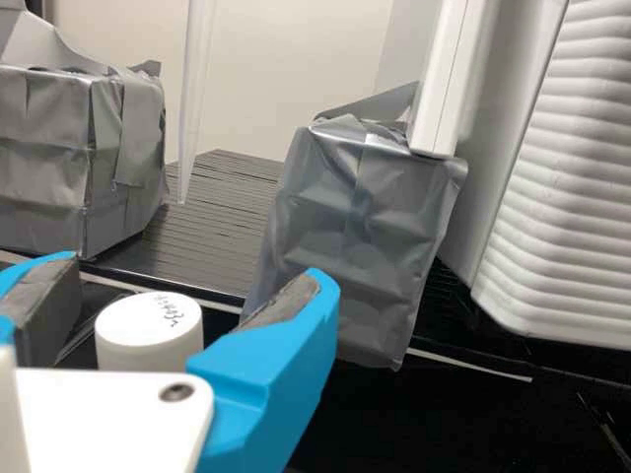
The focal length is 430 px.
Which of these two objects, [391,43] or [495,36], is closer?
[495,36]

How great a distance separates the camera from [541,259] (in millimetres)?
193

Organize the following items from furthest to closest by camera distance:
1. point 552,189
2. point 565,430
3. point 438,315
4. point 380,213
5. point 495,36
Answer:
point 565,430
point 438,315
point 495,36
point 380,213
point 552,189

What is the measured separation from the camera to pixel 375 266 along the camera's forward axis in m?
0.22

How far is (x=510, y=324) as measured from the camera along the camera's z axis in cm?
20.4

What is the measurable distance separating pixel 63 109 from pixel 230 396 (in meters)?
0.24

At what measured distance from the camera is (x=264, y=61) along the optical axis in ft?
2.67

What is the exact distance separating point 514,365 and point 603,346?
2.71 inches

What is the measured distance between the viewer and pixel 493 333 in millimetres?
238

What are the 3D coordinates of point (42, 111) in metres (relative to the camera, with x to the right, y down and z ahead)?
(-0.156, -0.072, 0.250)

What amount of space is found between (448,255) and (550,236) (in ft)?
0.27

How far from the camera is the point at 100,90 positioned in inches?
9.98

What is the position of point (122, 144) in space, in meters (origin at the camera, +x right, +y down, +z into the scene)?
(-0.126, -0.061, 0.283)

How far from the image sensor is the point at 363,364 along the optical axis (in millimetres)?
250

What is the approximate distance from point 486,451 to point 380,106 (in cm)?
32.7

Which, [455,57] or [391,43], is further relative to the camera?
[391,43]

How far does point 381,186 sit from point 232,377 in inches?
6.08

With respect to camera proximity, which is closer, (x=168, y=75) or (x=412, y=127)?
(x=412, y=127)

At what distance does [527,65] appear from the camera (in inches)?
8.44

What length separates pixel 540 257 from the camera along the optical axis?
7.59 inches

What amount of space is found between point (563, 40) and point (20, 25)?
1.004ft

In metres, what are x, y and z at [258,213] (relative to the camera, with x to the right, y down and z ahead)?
(-0.060, -0.026, 0.454)

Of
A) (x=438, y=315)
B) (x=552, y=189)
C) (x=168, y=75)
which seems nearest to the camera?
(x=552, y=189)
